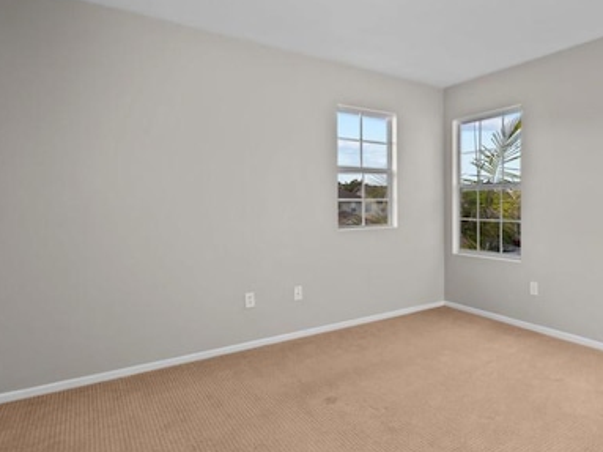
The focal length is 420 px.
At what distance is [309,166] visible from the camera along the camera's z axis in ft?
12.7

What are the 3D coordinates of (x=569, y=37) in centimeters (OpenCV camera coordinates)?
(218, -155, 299)

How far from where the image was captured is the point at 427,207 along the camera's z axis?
4561 mm

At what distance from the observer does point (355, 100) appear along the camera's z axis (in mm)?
4067

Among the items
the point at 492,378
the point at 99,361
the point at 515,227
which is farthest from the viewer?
the point at 515,227

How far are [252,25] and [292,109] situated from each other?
30.1 inches

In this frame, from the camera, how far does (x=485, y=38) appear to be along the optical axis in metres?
3.15

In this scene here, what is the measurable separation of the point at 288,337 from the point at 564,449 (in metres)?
2.40

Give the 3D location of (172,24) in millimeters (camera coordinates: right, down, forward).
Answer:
(-935, -1529, 3327)

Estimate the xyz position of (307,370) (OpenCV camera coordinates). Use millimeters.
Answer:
(77, 1042, 3149)

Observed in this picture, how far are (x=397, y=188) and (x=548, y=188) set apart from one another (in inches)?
59.6

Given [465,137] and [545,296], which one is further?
[465,137]

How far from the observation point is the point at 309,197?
390cm

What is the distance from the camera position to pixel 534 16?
271 cm

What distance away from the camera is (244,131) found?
11.8 ft

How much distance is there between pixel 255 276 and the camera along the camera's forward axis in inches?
146

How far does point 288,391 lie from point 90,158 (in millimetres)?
2053

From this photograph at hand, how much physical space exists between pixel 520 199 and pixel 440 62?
5.08 ft

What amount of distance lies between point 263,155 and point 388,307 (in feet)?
6.69

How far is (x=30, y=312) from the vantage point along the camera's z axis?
306cm

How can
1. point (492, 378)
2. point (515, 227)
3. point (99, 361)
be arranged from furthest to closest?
point (515, 227) > point (99, 361) > point (492, 378)

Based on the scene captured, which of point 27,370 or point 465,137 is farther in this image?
point 465,137

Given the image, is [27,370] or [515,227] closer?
[27,370]
